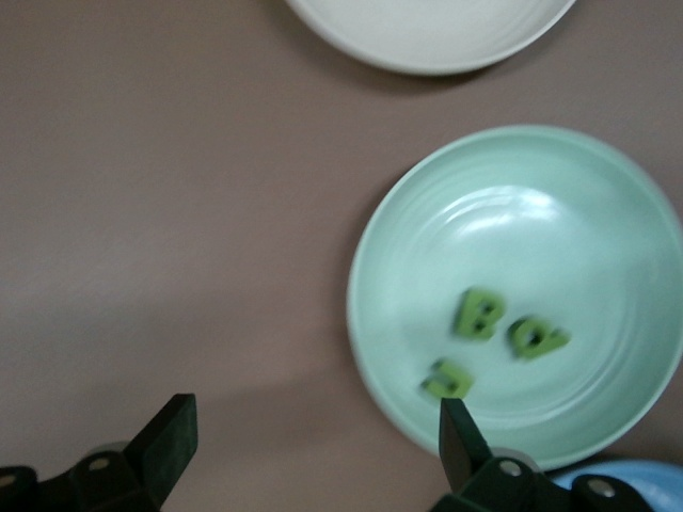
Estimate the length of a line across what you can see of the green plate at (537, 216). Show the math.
Actual size ≈ 19.3 cm
Edges: (515, 126), (515, 448)
Size in the image = 448 - 126 = 322 px
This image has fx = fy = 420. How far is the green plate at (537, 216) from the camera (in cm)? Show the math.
Depth = focal length × actual size / size in the image = 420 × 19.3 / 322 = 25.2 cm
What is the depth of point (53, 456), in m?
0.260
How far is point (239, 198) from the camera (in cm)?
25.7
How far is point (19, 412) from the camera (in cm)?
25.9
